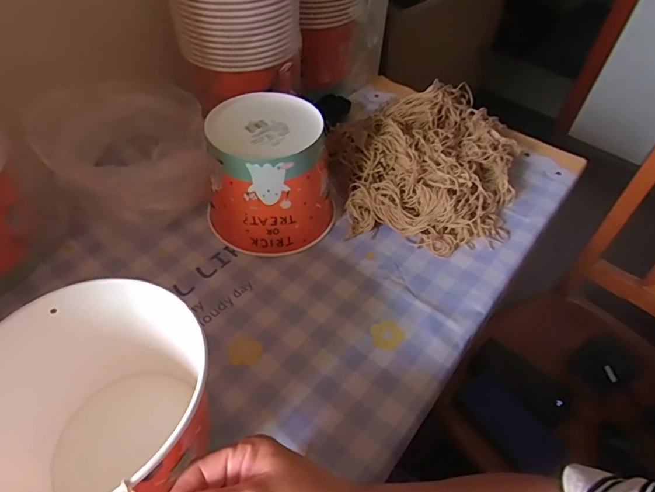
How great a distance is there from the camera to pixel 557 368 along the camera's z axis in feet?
2.616

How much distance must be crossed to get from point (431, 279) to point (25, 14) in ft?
2.695

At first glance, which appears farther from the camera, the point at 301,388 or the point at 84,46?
the point at 84,46

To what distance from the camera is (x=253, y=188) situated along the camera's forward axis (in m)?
0.473

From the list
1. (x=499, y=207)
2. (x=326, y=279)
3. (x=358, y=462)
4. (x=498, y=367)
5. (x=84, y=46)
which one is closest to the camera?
(x=358, y=462)

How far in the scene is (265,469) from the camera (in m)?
0.272

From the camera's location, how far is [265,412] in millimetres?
409

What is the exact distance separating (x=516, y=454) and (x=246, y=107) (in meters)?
0.627

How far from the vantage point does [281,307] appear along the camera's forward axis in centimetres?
49.0

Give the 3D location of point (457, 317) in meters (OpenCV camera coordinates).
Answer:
(0.144, 0.079, 0.487)

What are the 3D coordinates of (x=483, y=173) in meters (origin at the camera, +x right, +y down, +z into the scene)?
(0.218, -0.102, 0.619)

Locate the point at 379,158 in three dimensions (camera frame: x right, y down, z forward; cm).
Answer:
(7.0, -11.7, 58.6)

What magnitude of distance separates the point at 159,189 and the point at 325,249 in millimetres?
214

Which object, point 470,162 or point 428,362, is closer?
point 428,362

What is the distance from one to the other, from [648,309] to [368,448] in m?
0.722

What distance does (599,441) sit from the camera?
68.3 centimetres

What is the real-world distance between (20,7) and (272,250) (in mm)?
660

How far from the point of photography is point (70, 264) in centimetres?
51.7

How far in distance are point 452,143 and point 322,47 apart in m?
0.260

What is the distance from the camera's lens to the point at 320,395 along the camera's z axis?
1.394 ft

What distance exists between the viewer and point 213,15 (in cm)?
52.3

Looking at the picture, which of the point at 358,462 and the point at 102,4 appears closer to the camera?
the point at 358,462

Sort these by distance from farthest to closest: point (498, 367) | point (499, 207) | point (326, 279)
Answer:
point (498, 367) > point (499, 207) > point (326, 279)
